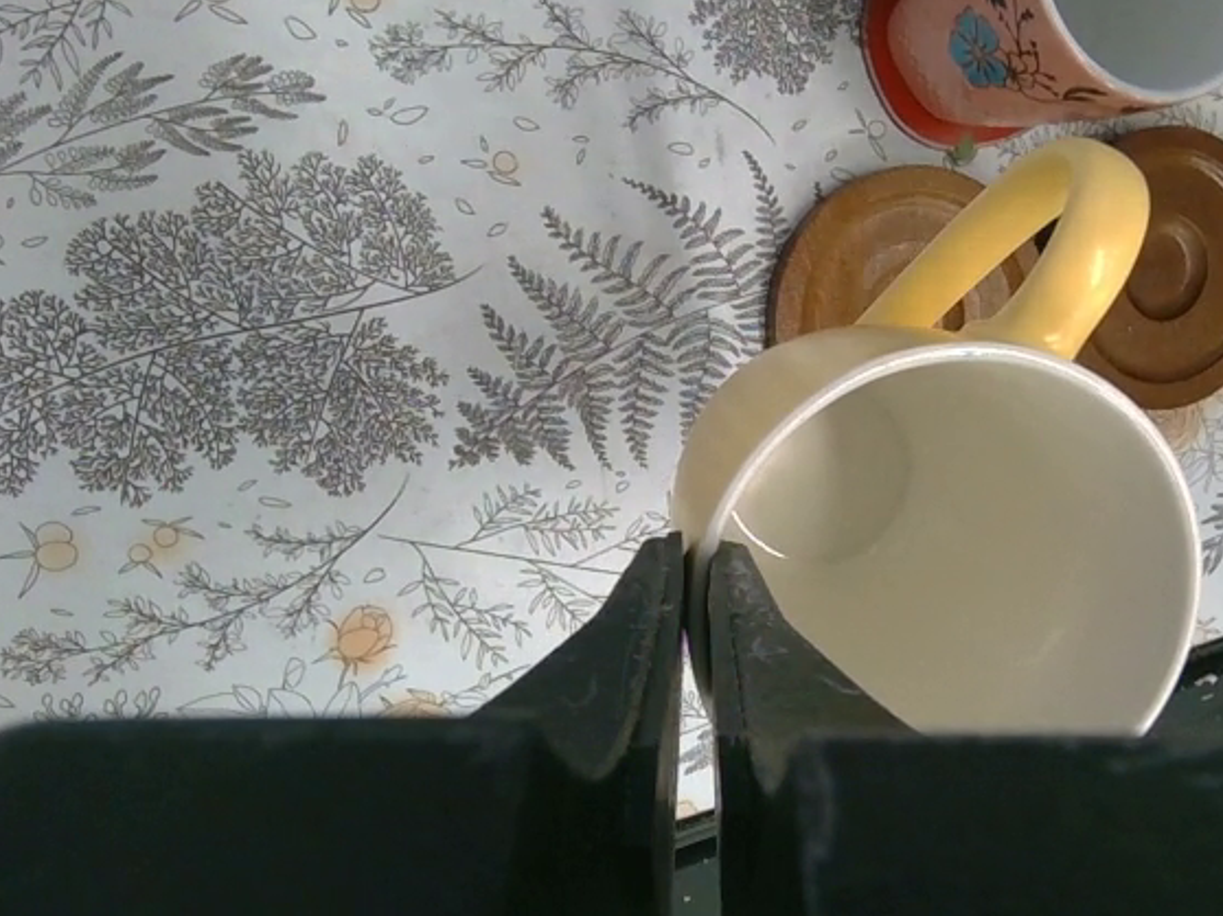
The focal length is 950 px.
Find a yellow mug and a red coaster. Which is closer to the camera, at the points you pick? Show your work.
Yellow mug: pixel (941, 483), depth ~ 19.2 cm
Red coaster: pixel (915, 121), depth ~ 33.5 cm
Comparison: 19.2 < 33.5
Closer: yellow mug
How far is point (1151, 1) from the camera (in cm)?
27.5
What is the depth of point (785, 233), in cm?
33.2
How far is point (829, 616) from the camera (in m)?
0.194
